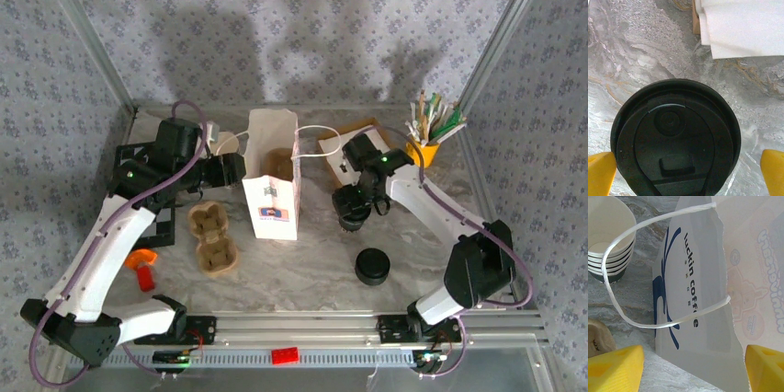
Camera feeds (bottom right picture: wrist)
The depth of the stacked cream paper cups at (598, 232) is 10.8 inches.
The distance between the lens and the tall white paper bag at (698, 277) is 6.4 inches.
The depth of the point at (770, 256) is 8.2 inches.
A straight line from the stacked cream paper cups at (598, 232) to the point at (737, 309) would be 10.6 inches long.
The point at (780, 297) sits 7.8 inches from the camera.
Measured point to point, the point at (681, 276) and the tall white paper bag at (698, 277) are 2.0 inches apart.
